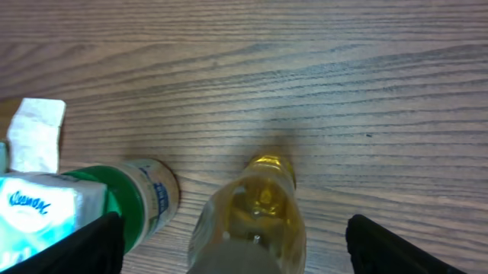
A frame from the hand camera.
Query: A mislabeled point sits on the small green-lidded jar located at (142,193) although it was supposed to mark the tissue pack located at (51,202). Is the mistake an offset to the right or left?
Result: Right.
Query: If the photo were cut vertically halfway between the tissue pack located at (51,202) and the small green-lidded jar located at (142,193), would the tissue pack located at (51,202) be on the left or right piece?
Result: Left.
